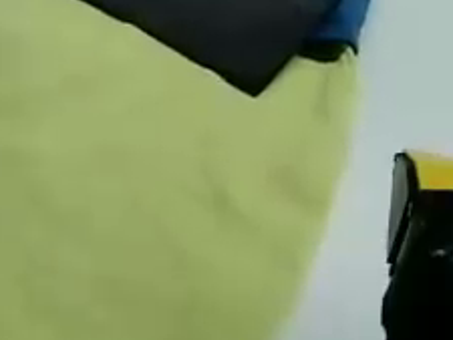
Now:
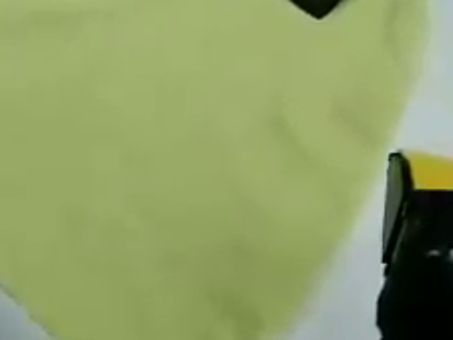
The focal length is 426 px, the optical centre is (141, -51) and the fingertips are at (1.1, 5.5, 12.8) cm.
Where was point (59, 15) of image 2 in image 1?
[0, 101]
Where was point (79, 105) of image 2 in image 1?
[27, 188]
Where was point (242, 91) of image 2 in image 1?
[184, 170]
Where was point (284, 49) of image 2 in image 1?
[221, 127]
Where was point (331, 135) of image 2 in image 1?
[272, 207]
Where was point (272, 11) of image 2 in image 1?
[208, 90]
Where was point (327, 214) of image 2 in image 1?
[276, 278]
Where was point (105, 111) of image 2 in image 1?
[53, 193]
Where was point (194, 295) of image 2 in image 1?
out of view
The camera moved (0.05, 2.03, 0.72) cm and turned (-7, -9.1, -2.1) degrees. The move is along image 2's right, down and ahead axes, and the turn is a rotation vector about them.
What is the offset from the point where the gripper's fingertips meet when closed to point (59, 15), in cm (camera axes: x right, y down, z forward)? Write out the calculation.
Match in image 1: (0, 101)
Lens distortion: too large to triangulate
Depth ≈ 24.8 cm
Right of the camera = (x − centre x) × depth / focal length = (59 − 141) × 24.8 / 426 = -4.8 cm
Down from the camera = (y − centre y) × depth / focal length = (15 − (-51)) × 24.8 / 426 = 3.8 cm
From the fingertips = (right, down, depth) − fingertips = (-4.8, 3.8, 24.8) − (1.1, 5.5, 12.8) = (-5.9, -1.7, 12.0) cm
Between the fingers? no
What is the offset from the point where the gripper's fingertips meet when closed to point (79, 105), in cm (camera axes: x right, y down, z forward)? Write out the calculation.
Match in image 1: (27, 188)
Lens distortion: too large to triangulate
Depth ≈ 20.1 cm
Right of the camera ≈ -3.1 cm
Down from the camera ≈ 7.8 cm
From the fingertips = (right, down, depth) − fingertips = (-3.1, 7.8, 20.1) − (1.1, 5.5, 12.8) = (-4.2, 2.3, 7.3) cm
Between the fingers? no
